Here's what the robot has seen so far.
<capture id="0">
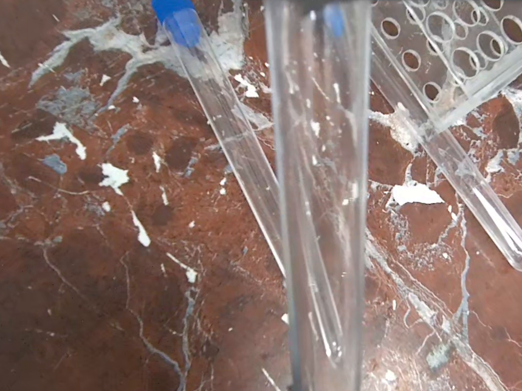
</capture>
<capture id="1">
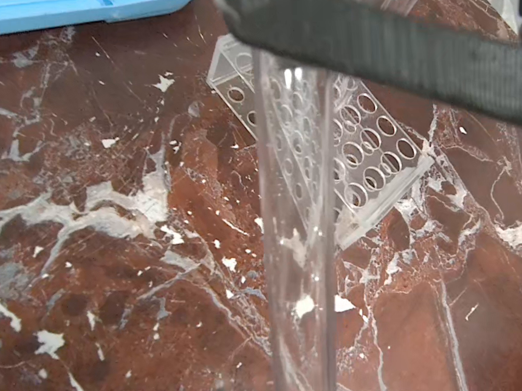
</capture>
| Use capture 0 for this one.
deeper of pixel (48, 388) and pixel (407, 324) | pixel (407, 324) |
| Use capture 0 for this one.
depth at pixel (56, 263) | 16.2 cm |
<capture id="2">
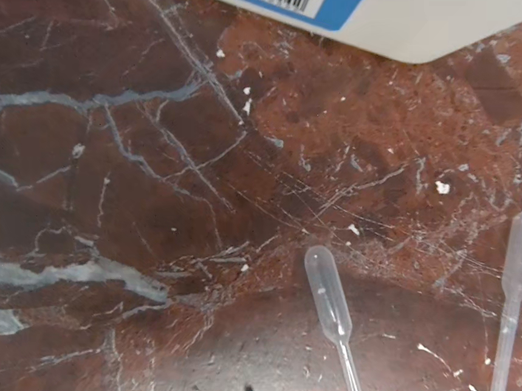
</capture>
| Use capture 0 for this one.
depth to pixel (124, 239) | 16.7 cm |
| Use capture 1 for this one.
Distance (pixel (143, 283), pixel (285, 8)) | 17.2 cm |
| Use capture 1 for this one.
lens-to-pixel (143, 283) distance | 20.9 cm |
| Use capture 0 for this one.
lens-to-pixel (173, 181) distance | 17.5 cm |
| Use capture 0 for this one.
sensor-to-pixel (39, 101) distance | 17.3 cm |
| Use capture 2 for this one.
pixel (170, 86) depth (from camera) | 15.4 cm |
